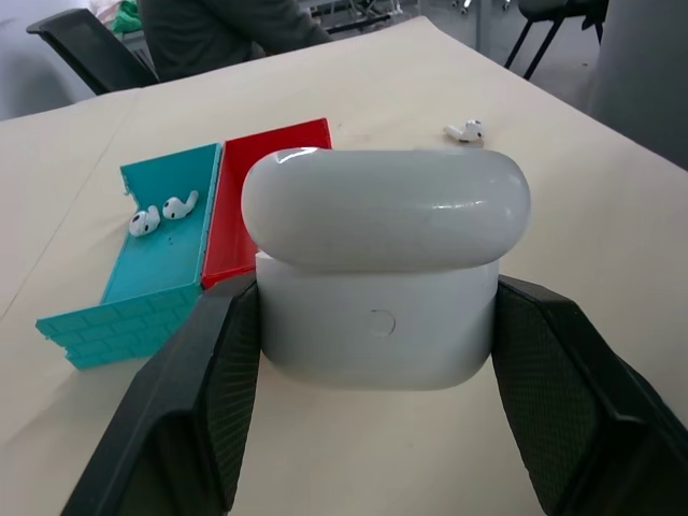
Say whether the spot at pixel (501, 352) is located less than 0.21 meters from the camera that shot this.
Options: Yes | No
Yes
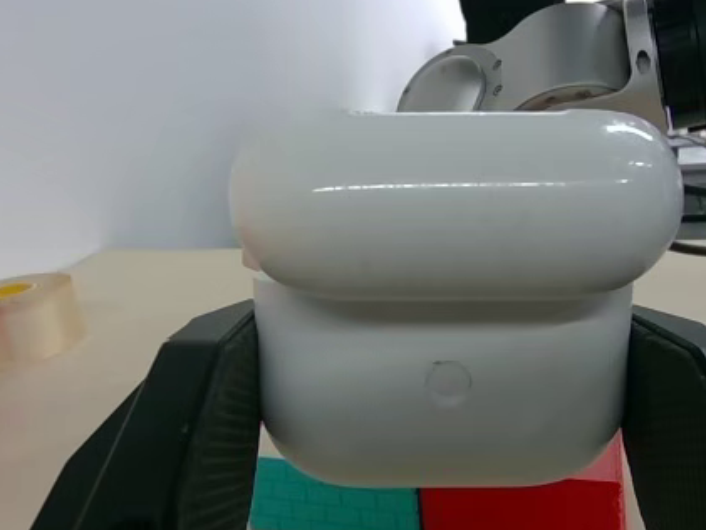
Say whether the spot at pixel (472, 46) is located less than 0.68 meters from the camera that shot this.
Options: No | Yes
Yes
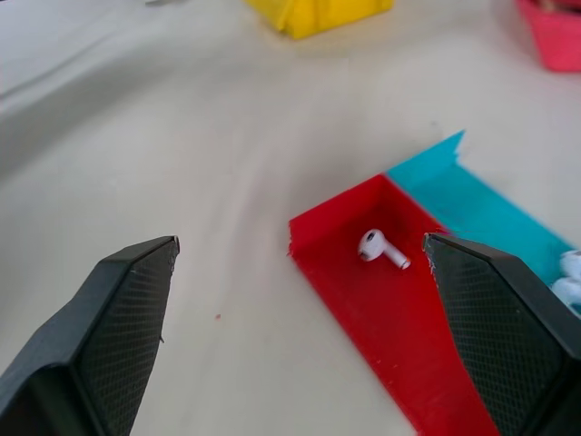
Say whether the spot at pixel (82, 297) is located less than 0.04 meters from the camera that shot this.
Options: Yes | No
No
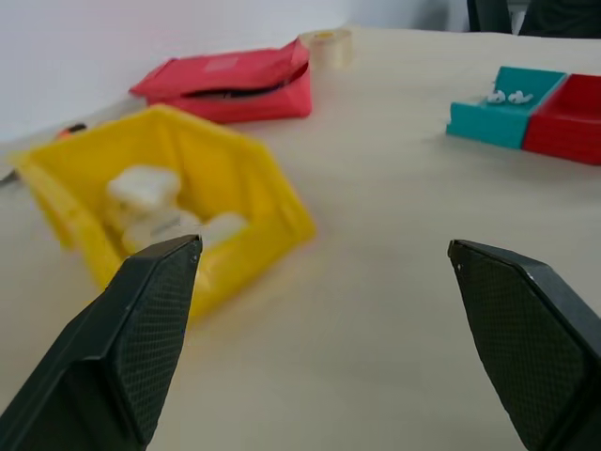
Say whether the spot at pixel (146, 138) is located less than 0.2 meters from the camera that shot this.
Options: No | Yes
No
